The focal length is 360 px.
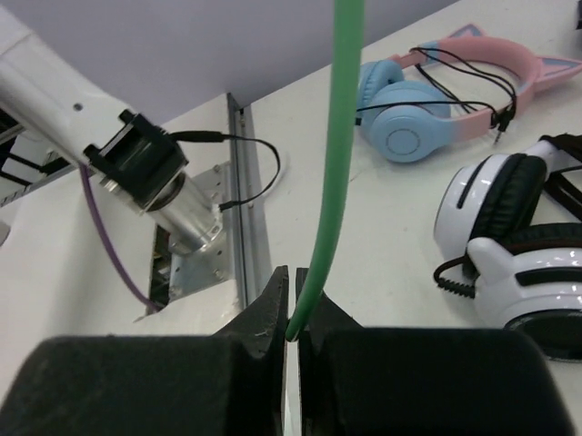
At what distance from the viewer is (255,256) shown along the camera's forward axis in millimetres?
412

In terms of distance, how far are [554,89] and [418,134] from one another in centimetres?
16.2

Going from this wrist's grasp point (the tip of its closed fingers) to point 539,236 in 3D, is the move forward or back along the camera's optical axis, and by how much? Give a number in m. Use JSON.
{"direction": "forward", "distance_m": 0.054}

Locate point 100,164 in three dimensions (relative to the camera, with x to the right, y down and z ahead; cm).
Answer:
(-17.9, -5.1, 32.6)

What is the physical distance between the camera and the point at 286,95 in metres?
0.58

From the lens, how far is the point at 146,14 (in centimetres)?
53.2

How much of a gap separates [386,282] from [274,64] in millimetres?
452

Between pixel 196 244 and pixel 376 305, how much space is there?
229 millimetres

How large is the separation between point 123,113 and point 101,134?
28 millimetres

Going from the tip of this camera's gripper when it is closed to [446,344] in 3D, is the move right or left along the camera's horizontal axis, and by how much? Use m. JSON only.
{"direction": "right", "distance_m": 0.016}

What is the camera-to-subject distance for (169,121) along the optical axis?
66.9 centimetres

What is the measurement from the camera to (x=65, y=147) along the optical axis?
0.32m

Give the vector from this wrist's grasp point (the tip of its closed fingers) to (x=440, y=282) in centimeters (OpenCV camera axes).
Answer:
(10.1, 1.9, 9.5)

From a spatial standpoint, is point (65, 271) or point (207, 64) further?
point (207, 64)

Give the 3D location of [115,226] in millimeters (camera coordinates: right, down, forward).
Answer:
(-282, 9, 556)

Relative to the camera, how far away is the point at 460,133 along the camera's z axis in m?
0.35

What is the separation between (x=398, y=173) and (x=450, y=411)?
383mm

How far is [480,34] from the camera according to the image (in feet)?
1.42

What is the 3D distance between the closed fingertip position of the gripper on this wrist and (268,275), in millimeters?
243

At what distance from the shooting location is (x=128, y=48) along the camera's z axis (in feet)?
1.85

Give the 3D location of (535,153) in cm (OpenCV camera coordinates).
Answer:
(18.8, -5.2, 27.8)

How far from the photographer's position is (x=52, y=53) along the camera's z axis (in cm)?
30.8

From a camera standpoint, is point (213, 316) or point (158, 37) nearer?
point (213, 316)

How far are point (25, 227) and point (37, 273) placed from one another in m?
0.17

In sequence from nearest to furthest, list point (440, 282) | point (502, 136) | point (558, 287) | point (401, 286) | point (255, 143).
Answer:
point (558, 287)
point (440, 282)
point (401, 286)
point (502, 136)
point (255, 143)

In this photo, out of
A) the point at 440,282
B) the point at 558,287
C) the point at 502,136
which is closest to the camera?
the point at 558,287

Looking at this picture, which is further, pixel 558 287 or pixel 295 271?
pixel 295 271
